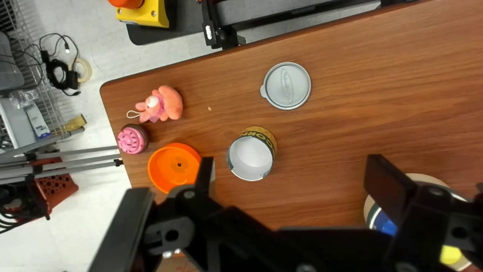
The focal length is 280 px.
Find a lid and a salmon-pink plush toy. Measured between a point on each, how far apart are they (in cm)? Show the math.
Lid: at (285, 87), depth: about 38.6 cm
Salmon-pink plush toy: at (161, 107), depth: about 42.0 cm
Gap across the image: about 18.4 cm
Depth gap = 42.0 - 38.6 = 3.4 cm
Distance = sqrt(gap across the image^2 + depth gap^2) = sqrt(18.4^2 + 3.4^2) = 18.7 cm
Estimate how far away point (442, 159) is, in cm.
36.1
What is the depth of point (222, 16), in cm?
43.2
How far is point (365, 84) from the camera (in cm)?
36.0
